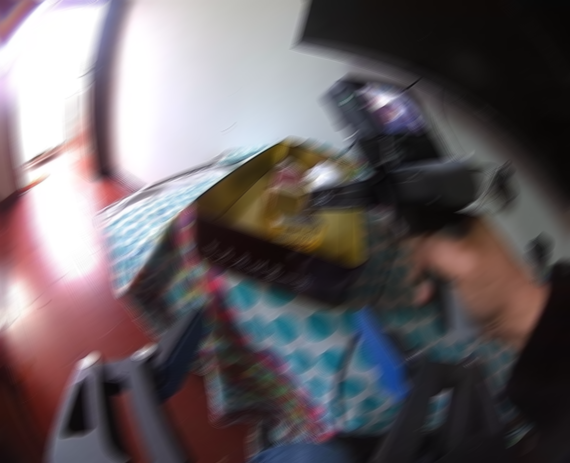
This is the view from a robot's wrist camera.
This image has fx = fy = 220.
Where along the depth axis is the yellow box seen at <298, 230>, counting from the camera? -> ~9 inches.
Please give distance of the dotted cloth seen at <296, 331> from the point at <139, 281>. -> ~12 inches.
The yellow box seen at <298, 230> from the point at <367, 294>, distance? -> ~4 inches.
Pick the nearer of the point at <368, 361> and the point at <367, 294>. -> The point at <368, 361>.
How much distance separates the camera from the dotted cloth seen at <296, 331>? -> ~7 inches.
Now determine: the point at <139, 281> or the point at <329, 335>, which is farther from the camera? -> The point at <139, 281>.
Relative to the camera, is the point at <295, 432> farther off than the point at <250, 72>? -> No.
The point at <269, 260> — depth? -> ~7 inches.
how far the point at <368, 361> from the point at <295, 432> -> ~12 inches.
